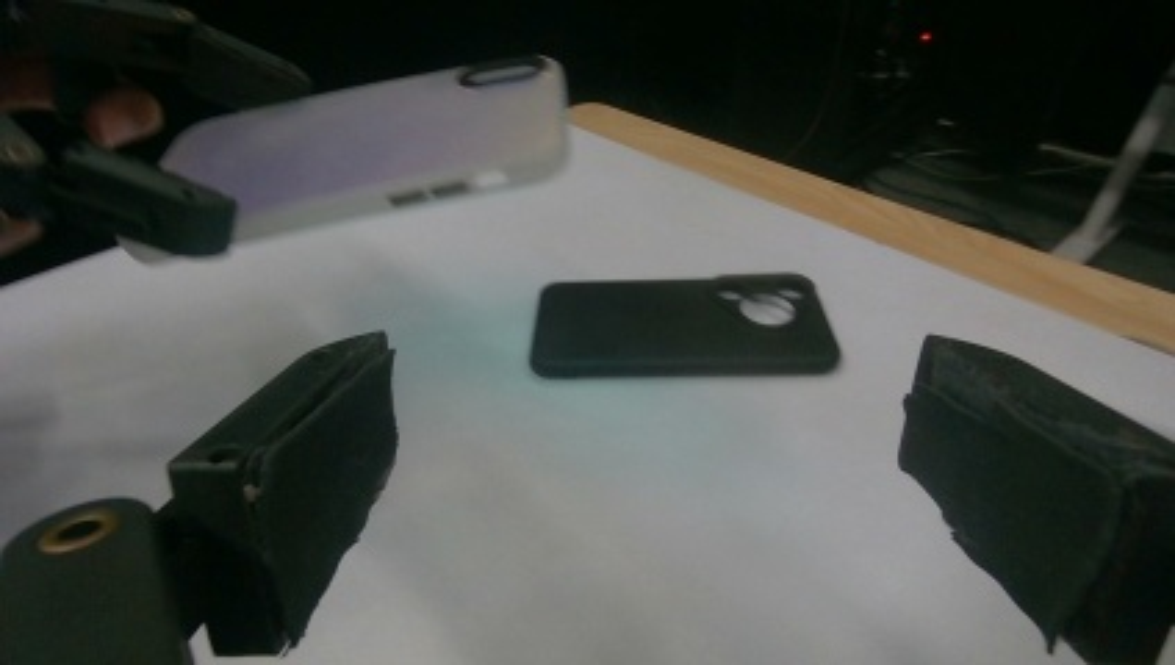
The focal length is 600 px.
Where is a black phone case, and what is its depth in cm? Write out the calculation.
Position in the image: (685, 325)
Endpoints: (535, 327), (826, 323)
Size in pixels = sqrt((826 - 535)^2 + (327 - 323)^2) = 291 px
Physical size: about 15.9 cm
Distance = focal length * physical size / size in pixels = 600 * 15.9 / 291 = 32.8 cm
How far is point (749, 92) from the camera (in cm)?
149.2
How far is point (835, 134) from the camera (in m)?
1.53
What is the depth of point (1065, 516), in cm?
6.4
